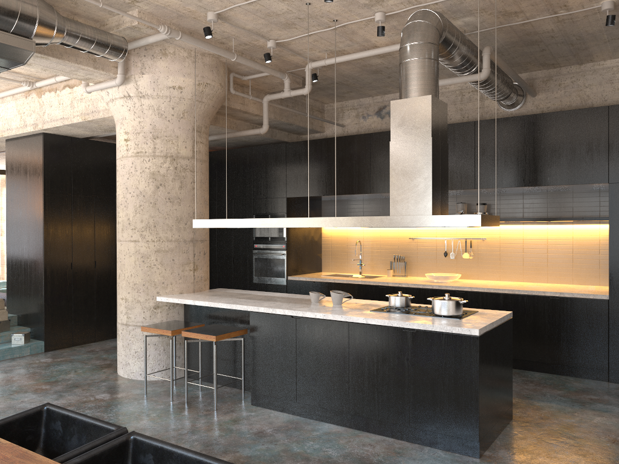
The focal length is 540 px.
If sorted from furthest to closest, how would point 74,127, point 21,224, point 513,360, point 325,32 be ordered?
point 21,224 > point 74,127 > point 513,360 > point 325,32

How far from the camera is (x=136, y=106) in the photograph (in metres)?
5.94

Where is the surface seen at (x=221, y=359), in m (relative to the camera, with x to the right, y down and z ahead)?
(-0.95, 1.37, 5.78)

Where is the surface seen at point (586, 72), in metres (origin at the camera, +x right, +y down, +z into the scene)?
(3.55, -2.04, 6.87)

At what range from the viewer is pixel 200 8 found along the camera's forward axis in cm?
511

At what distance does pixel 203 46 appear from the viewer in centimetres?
551

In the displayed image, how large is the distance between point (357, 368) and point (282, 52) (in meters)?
3.88

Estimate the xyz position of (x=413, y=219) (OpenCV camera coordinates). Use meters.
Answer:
(0.85, -0.11, 4.41)

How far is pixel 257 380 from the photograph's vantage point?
16.6 ft

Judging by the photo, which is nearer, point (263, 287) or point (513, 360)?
point (513, 360)

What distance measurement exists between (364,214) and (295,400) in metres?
4.36

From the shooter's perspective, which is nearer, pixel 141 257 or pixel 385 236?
pixel 141 257

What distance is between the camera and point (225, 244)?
8990mm

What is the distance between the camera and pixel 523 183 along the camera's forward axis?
6.33 metres

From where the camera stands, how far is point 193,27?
5.60 meters

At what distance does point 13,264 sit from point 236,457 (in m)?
5.49

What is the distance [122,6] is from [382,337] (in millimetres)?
3881

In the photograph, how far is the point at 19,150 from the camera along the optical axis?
7.67 metres

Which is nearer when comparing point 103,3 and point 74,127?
point 103,3

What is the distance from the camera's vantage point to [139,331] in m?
6.00

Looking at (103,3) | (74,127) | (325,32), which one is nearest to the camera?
(103,3)

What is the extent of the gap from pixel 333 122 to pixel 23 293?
524cm

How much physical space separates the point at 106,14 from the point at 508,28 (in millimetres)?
4108
